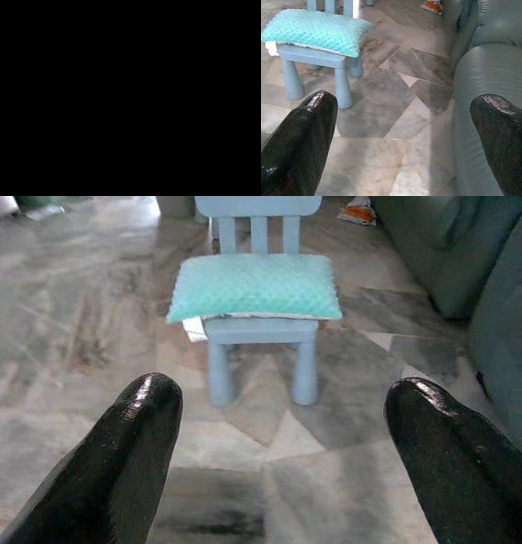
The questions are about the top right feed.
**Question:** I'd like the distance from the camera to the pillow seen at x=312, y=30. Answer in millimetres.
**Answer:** ~801 millimetres

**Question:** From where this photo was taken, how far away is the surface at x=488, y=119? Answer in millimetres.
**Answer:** ~87 millimetres

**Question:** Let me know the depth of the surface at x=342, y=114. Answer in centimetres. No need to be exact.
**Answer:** ~97 centimetres

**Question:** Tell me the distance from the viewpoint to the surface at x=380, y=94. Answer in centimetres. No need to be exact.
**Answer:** ~108 centimetres

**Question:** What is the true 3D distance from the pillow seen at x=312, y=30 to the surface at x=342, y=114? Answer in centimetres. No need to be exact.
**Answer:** ~39 centimetres

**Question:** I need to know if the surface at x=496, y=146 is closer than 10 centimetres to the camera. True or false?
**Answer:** true

